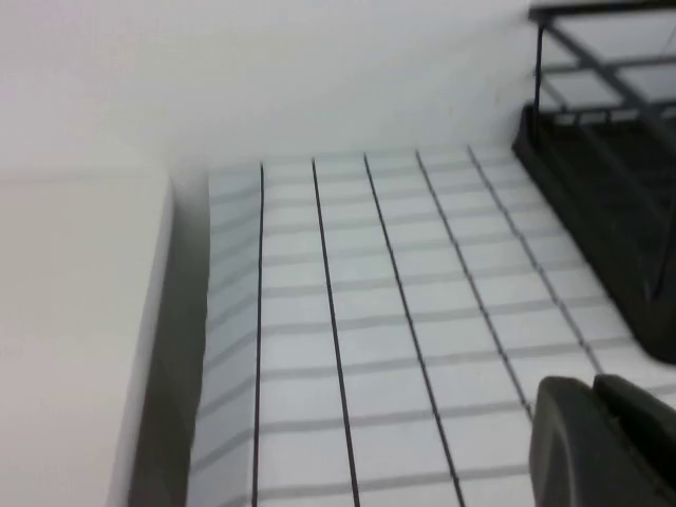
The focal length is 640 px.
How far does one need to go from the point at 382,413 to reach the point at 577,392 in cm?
28.0

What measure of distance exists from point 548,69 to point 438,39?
0.110 m

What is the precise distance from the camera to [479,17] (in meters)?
0.560

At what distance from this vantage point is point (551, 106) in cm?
62.1

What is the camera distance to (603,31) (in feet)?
1.909

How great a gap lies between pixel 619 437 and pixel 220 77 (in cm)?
53.7

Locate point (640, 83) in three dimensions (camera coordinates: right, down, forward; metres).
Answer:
(0.287, -0.169, 0.621)

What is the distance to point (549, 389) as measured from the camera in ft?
0.358

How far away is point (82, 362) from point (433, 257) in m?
0.261

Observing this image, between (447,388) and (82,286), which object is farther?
(82,286)

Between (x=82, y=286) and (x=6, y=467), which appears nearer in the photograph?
(x=6, y=467)

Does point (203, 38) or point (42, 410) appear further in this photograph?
point (203, 38)

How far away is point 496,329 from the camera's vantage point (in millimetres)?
427

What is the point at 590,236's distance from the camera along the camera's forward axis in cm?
47.2

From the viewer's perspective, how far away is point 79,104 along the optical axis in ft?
1.899

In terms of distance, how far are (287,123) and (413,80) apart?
4.84 inches

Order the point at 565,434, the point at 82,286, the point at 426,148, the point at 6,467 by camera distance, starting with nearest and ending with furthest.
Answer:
the point at 565,434, the point at 6,467, the point at 82,286, the point at 426,148

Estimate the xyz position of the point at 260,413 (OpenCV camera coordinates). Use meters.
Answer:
(-0.048, 0.091, 0.381)

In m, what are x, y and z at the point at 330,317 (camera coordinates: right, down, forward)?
(-0.007, 0.040, 0.446)

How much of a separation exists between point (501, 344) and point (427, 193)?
0.655 ft

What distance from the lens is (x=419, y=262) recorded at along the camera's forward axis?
1.615ft

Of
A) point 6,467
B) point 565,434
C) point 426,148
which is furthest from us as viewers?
point 426,148

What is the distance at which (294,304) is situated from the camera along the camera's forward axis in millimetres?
459
